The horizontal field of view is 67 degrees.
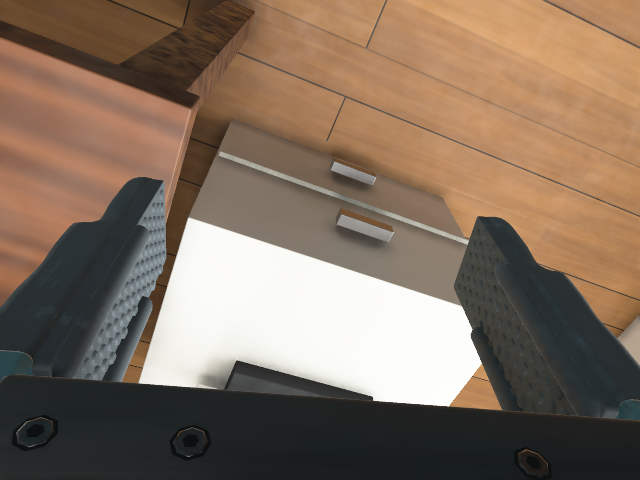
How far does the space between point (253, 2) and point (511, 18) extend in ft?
1.756

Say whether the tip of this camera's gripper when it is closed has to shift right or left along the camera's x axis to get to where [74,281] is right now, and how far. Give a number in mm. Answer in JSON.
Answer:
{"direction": "left", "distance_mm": 48}

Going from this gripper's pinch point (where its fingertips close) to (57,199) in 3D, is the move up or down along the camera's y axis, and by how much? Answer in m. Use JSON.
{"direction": "up", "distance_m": 0.030}

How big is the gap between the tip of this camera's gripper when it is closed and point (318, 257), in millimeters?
585

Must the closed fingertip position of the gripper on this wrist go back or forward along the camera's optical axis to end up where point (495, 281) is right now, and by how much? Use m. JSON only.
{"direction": "back", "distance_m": 0.021}

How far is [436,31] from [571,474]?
1.087 m

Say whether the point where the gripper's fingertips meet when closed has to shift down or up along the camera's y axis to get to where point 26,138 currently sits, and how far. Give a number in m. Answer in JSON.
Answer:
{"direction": "up", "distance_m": 0.070}

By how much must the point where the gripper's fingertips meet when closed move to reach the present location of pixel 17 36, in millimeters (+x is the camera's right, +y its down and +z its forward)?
(-199, -133, 166)

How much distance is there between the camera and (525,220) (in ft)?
4.126

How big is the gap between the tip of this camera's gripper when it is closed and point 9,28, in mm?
305

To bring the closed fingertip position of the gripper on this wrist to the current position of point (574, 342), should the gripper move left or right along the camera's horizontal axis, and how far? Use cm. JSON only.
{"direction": "right", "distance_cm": 5.4}

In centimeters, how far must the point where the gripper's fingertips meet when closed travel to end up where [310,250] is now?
59.3

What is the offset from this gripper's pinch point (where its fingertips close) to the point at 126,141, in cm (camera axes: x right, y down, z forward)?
(-13.7, -6.9, 19.0)

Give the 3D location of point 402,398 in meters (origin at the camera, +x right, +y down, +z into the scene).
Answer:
(0.152, 0.292, 0.892)

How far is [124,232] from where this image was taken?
0.114 m

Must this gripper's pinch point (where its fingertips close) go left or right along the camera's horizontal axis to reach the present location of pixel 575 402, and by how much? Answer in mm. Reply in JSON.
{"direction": "right", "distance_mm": 48}

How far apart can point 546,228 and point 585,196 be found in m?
0.120

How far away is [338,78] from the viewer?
1.064 metres

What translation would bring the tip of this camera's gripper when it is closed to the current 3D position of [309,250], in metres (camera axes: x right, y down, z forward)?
(-0.016, 0.017, 0.592)

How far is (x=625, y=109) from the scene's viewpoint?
3.657ft
